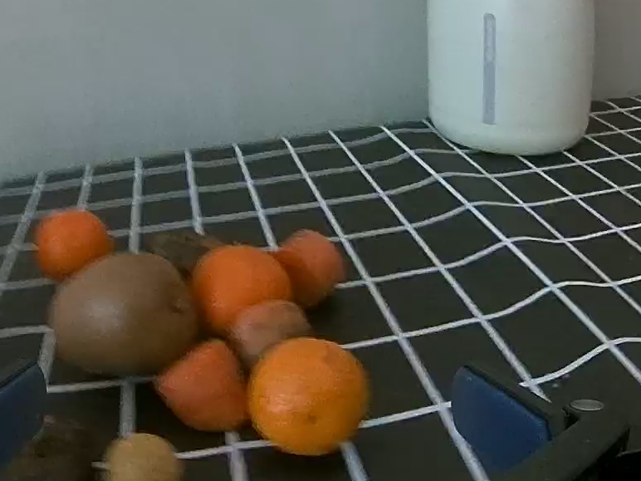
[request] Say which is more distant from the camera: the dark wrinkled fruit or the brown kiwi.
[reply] The brown kiwi.
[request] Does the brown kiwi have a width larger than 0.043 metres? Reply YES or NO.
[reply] YES.
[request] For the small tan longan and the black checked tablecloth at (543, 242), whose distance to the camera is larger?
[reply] The black checked tablecloth.
